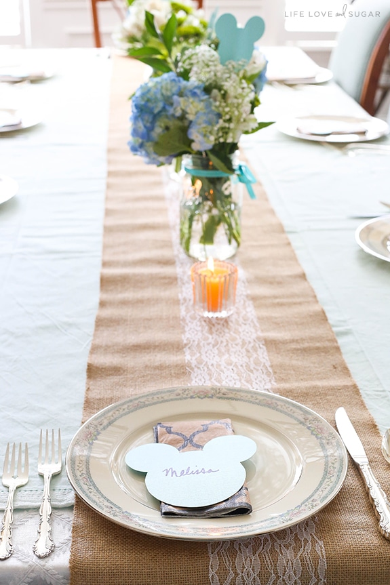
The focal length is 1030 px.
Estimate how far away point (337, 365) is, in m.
1.277
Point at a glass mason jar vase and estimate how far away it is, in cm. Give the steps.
Position in the image: (209, 210)
Edges: (203, 156), (216, 259)
Apparent span = √((216 − 203)² + (259 − 156)²) = 104 px
True span ≈ 15.3 cm
Depth = focal length × true span / apparent span = 1030 × 15.3 / 104 = 151.5 cm
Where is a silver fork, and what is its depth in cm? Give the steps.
Position in the image: (46, 505)
Edges: (42, 558), (53, 429)
Apparent span = √((53 − 42)² + (558 − 429)²) = 129 px
True span ≈ 12.5 cm
Depth = focal length × true span / apparent span = 1030 × 12.5 / 129 = 99.8 cm
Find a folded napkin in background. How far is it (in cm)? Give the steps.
Position in the image: (195, 442)
Edges: (183, 421), (222, 516)
Apparent span = √((222 − 183)² + (516 − 421)²) = 103 px
True span ≈ 10.7 cm
Depth = focal length × true span / apparent span = 1030 × 10.7 / 103 = 107.0 cm
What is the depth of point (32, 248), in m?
1.630
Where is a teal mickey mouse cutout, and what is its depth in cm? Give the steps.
Position in the image: (193, 470)
Edges: (131, 468), (243, 466)
Apparent span = √((243 − 131)² + (468 − 466)²) = 112 px
True span ≈ 11.1 cm
Depth = focal length × true span / apparent span = 1030 × 11.1 / 112 = 102.1 cm
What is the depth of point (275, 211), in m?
1.801
